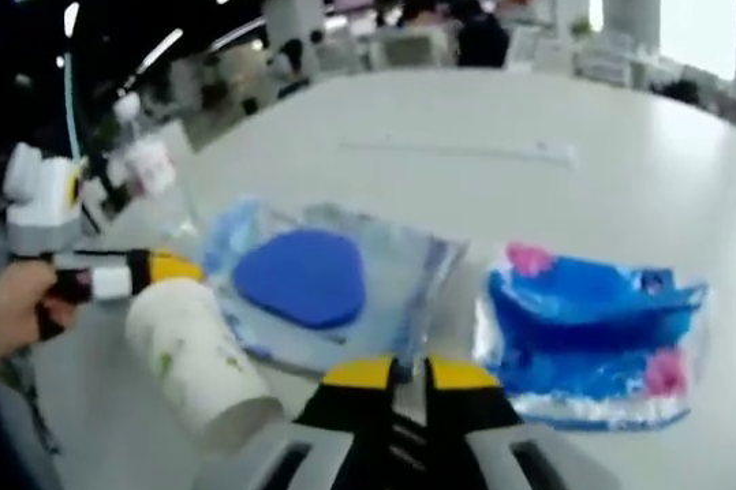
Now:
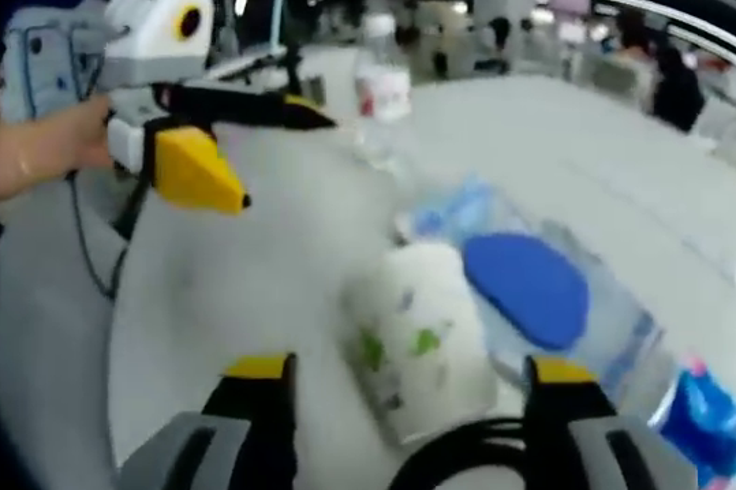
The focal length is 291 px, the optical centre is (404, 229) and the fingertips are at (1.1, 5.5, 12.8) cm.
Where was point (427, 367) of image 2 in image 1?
[172, 382]
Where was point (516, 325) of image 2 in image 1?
[292, 320]
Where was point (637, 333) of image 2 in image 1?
[428, 267]
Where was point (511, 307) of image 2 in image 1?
[282, 305]
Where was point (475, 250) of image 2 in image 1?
[244, 267]
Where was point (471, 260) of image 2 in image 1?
[241, 277]
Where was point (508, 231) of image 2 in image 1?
[275, 235]
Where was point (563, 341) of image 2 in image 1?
[340, 313]
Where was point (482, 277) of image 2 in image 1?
[252, 289]
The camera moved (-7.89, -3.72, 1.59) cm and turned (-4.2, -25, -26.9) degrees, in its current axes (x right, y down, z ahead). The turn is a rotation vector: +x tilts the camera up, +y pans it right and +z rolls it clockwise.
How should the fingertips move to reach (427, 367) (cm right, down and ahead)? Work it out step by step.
In image 1: (172, 382)
Lens distortion: too large to triangulate
Estimated depth ≈ 10.3 cm
Right of the camera ≈ 0.9 cm
Down from the camera ≈ 5.3 cm
From the fingertips = (right, down, depth) − fingertips = (0.9, 5.3, 10.3) − (1.1, 5.5, 12.8) = (-0.2, -0.2, -2.5) cm
Between the fingers? yes
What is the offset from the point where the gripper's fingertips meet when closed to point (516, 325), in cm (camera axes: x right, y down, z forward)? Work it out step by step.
In image 1: (292, 320)
Lens distortion: too large to triangulate
Estimated depth ≈ 16.4 cm
Right of the camera ≈ 7.0 cm
Down from the camera ≈ 6.0 cm
From the fingertips = (right, down, depth) − fingertips = (7.0, 6.0, 16.4) − (1.1, 5.5, 12.8) = (5.9, 0.5, 3.6) cm
Between the fingers? no
